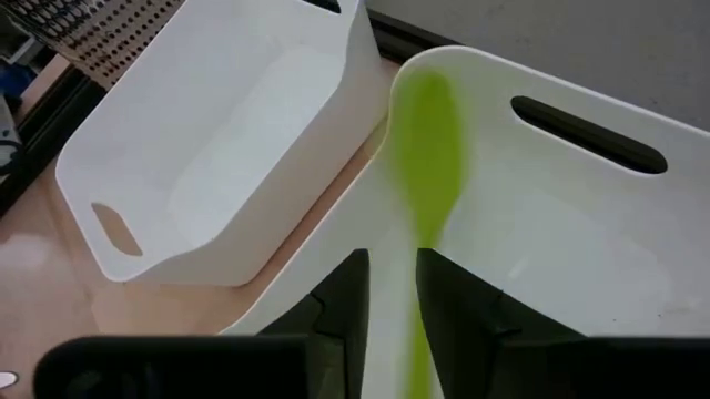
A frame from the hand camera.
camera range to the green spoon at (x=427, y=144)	17.2 cm
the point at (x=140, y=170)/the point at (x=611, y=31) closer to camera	the point at (x=611, y=31)
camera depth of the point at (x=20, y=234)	37.5 cm
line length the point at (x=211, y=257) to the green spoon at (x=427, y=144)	12.6 cm
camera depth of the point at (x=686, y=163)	10.9 cm
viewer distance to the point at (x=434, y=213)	19.0 cm
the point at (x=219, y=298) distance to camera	24.4 cm
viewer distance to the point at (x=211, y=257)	19.0 cm
